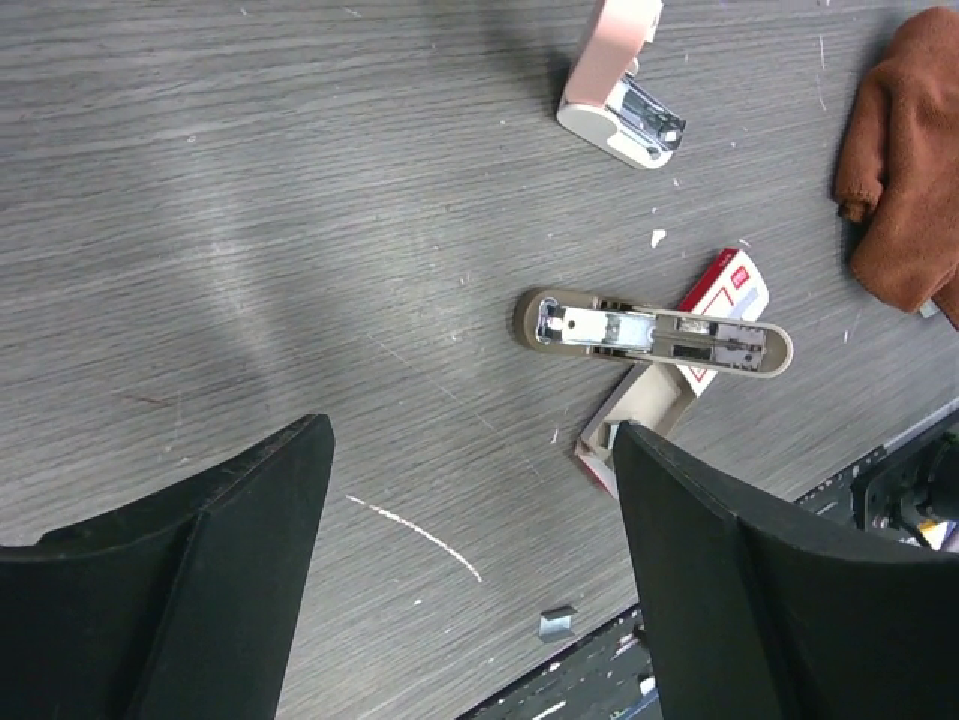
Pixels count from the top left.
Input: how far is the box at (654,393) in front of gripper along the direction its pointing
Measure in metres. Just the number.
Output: 0.093
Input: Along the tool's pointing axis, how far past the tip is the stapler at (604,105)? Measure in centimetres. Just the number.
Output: 13.3
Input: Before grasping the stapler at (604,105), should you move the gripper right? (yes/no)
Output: yes
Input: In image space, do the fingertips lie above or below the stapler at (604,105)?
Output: below
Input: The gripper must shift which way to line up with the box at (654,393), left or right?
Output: right
